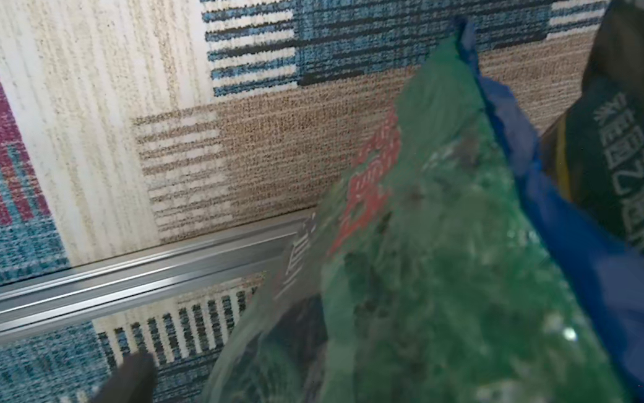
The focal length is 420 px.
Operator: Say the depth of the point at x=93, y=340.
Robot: Roughly 397 mm
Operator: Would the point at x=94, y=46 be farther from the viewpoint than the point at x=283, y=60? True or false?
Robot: False
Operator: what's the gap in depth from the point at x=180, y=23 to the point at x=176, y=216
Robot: Roughly 82 mm
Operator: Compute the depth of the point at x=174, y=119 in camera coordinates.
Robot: Roughly 319 mm
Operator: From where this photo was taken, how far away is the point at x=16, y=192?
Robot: Roughly 302 mm
